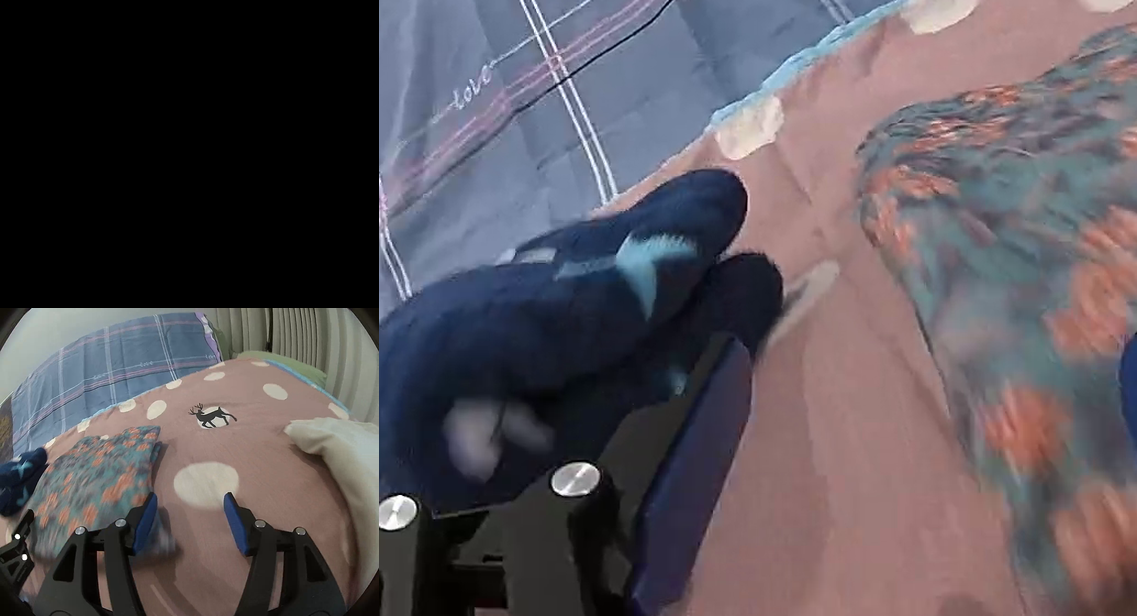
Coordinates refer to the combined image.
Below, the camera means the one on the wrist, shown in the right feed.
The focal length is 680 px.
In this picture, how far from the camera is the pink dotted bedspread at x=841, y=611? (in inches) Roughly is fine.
6 in

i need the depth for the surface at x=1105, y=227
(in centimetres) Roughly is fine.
15 cm

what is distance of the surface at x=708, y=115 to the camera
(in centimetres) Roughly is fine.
68 cm

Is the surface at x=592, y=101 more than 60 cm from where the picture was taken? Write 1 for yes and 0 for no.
1

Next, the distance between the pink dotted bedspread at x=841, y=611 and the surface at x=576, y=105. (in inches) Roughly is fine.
26 in

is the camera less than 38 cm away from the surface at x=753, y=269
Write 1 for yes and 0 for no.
1

